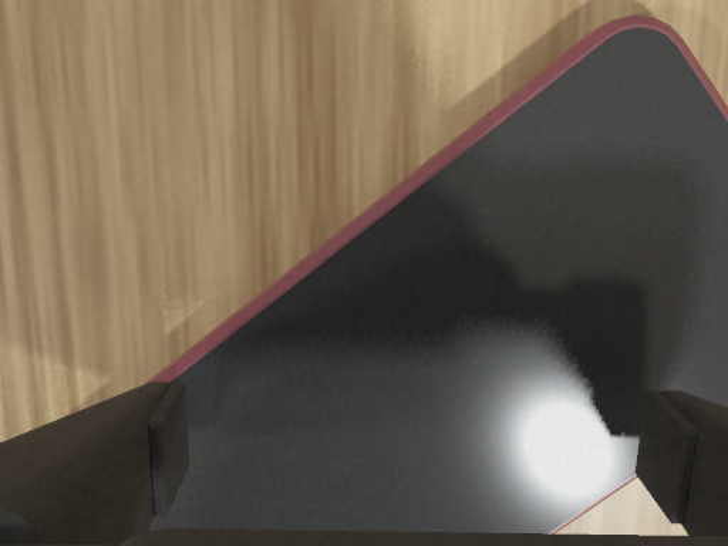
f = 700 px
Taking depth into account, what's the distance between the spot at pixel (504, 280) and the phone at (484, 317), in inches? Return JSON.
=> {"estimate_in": 0.3}
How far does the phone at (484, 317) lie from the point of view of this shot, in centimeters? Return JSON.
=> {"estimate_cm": 12.0}
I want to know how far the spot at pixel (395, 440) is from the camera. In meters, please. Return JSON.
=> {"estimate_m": 0.125}
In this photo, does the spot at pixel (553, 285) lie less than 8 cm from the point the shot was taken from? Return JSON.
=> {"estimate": false}
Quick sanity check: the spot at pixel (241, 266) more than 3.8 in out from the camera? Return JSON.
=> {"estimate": true}
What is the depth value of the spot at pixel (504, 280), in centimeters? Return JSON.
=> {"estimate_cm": 11.9}
